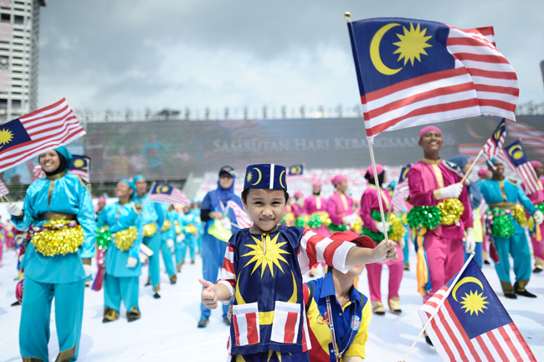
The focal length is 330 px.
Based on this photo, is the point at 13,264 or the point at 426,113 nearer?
the point at 426,113

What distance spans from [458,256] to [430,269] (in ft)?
1.23

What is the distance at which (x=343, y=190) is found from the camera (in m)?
6.97

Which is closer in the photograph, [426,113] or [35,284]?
[426,113]

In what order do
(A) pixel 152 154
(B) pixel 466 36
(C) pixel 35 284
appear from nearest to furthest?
1. (B) pixel 466 36
2. (C) pixel 35 284
3. (A) pixel 152 154

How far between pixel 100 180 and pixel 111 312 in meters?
34.8

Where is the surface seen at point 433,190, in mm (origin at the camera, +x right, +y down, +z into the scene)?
(1808, 108, 3648)

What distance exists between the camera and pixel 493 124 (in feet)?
128

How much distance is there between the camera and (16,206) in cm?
345

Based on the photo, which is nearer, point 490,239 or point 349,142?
point 490,239

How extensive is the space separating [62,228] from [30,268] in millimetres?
474

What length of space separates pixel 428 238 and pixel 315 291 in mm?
2189

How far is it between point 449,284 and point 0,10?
91.7 meters

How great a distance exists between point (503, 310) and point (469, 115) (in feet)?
4.64

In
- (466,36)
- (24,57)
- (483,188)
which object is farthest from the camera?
(24,57)

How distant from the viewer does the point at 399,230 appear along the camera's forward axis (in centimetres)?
511

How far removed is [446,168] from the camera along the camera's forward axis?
3834 millimetres

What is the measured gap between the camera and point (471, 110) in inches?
91.3

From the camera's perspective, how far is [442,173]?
3.81 m

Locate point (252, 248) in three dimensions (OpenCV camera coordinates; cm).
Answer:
(-11, 39, 188)

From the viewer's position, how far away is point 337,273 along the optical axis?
6.63 ft

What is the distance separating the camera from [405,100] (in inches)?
83.2

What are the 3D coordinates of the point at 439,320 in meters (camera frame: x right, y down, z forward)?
(1.23, 1.02, 2.38)
